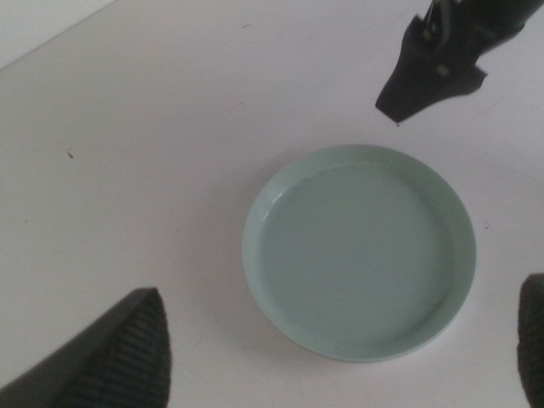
<question>Quick one: is the mint green bowl under 40 cm wide?</question>
<answer>yes</answer>
<question>How far does the camera sit from the mint green bowl? Round it.</question>
<answer>49 cm</answer>
